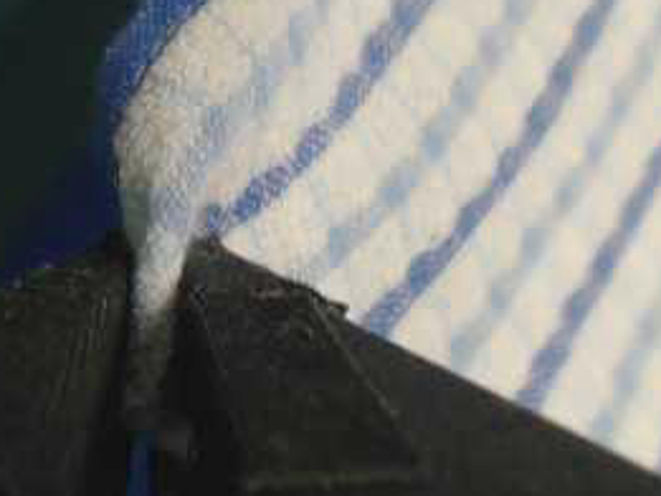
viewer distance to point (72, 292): 5 inches
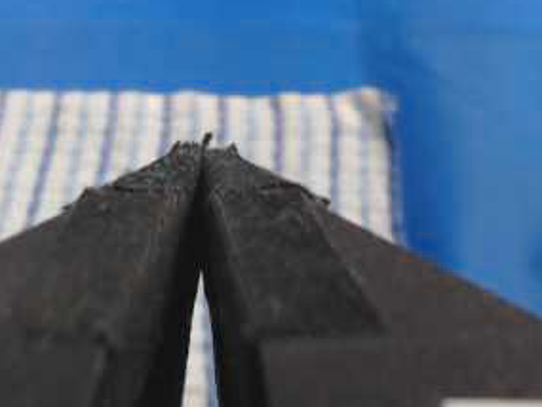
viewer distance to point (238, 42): 25 inches
